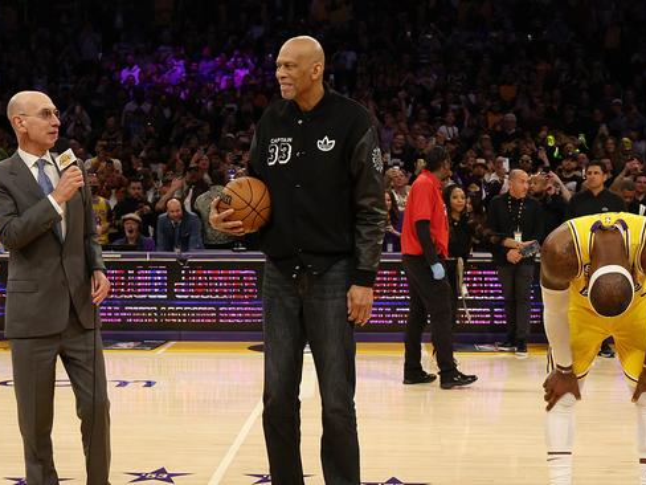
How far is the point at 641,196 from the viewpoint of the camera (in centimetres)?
1225

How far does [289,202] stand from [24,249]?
135 centimetres

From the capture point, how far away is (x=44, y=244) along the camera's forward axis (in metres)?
5.32

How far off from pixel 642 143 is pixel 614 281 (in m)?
12.3

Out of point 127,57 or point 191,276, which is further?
point 127,57

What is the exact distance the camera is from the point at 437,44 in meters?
19.7

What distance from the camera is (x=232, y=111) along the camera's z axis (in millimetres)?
17780

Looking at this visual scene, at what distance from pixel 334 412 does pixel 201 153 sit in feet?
35.0

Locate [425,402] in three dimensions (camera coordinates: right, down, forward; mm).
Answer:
(831, 1292, 8786)

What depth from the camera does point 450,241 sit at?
10.5m

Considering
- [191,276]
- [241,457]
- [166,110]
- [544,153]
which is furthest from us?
[166,110]

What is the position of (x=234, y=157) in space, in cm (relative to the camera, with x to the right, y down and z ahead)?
(-118, -115, 1466)

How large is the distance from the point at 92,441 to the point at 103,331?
6710 millimetres

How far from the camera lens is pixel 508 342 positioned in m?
11.4

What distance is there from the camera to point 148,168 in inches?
608

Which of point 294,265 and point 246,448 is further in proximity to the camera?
point 246,448

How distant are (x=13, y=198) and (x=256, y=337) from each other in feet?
22.7

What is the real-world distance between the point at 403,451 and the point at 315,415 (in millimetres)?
1218

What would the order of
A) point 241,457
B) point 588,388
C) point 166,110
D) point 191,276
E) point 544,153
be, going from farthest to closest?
point 166,110, point 544,153, point 191,276, point 588,388, point 241,457

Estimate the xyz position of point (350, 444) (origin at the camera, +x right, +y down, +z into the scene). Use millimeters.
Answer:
(124, 923, 4967)

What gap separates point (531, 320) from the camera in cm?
1182

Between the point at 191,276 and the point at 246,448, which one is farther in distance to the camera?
the point at 191,276

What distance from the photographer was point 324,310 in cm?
490
